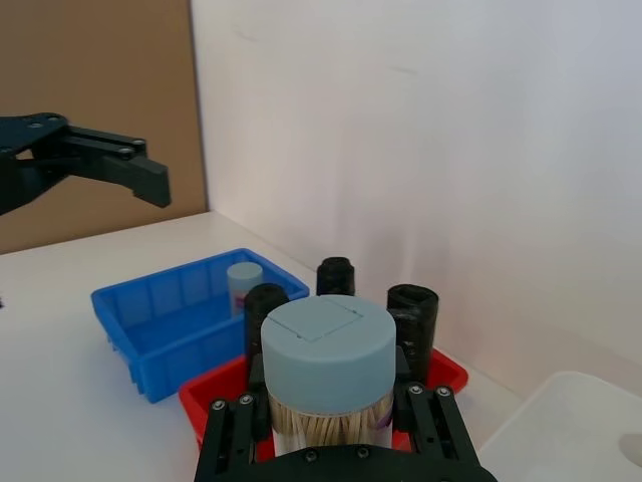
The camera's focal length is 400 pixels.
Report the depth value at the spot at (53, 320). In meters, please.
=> approx. 0.567 meters
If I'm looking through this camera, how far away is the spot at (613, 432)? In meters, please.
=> approx. 0.333 meters
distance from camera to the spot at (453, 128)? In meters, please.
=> approx. 0.453 meters
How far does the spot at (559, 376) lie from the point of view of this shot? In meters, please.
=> approx. 0.338 meters
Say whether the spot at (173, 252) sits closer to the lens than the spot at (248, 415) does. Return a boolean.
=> false
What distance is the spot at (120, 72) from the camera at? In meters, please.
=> approx. 0.773 meters
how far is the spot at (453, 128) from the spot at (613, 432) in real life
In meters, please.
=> approx. 0.331 meters
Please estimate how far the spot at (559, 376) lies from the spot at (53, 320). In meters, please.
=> approx. 0.635 meters
